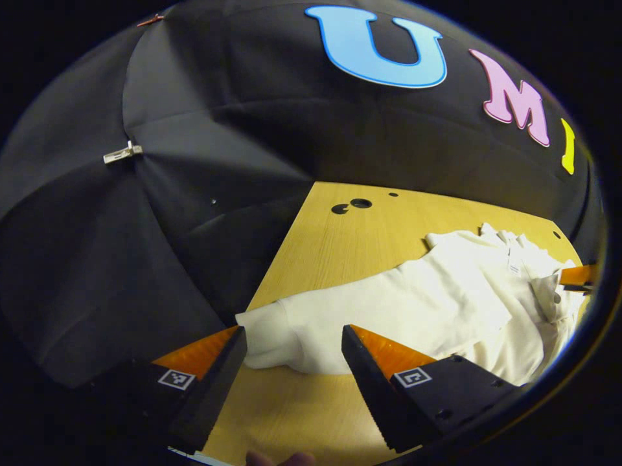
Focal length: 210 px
Query: I'd like the distance from the camera to the wooden counter located at (325, 239). Give it in m. Digits only.
Result: 0.377
Query: Please determine how far apart the wooden counter located at (325, 239) and point (459, 248) are. Give it in m. Digits only.
Result: 0.258
Query: Can you tell how far point (459, 248) is from the camera? Give it in m. Digits only.
Result: 0.310
Query: How far back from the lens is point (402, 103)? Give it in m. Digits only.
Result: 0.352
Query: Who's closer to the camera, point (459, 211) or point (141, 235)?
Result: point (141, 235)
